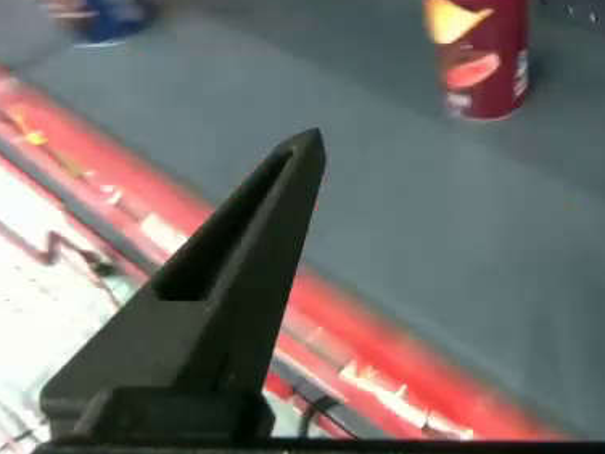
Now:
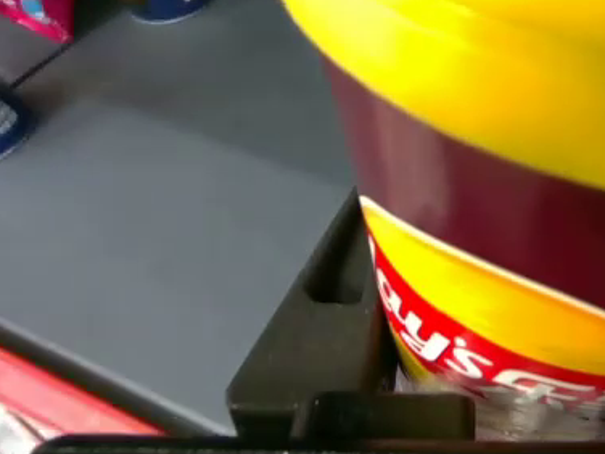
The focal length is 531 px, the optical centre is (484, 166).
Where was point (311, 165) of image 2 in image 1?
[326, 61]
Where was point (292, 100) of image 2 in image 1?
[324, 20]
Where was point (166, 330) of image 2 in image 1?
[209, 143]
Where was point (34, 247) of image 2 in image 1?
[141, 89]
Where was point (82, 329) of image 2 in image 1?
[160, 136]
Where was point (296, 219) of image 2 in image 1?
[307, 92]
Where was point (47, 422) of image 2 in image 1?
[133, 183]
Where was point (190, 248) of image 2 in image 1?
[234, 101]
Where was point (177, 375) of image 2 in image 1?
[210, 167]
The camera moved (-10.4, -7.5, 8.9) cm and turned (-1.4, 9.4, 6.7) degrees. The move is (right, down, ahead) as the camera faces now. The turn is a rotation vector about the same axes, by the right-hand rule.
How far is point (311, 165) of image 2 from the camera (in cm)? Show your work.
Same point in image 1: (326, 61)
Lens distortion: small
Without the rotation = (326, 61) rotated by (1.4, -9.4, -6.7) degrees = (211, 66)
Parallax in x = 211 - 311 = -100 px
Pixels from centre = 211 - 484 = -273 px
Depth = (focal length · move right - pixels from centre · move ahead) / parallax = (531 · (-10.4) - (-273) · 8.9) / (-100) = (-5522.4 - (-2429.7)) / (-100) = -3092.7 / (-100) = 30.9 cm
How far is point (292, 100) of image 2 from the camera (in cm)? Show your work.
Same point in image 1: (324, 20)
Lens distortion: small
Without the rotation = (324, 20) rotated by (1.4, -9.4, -6.7) degrees = (203, 22)
Parallax in x = 203 - 292 = -89 px
Pixels from centre = 203 - 484 = -281 px
Depth = (focal length · move right - pixels from centre · move ahead) / parallax = (531 · (-10.4) - (-281) · 8.9) / (-89) = (-5522.4 - (-2500.9)) / (-89) = -3021.5 / (-89) = 33.9 cm
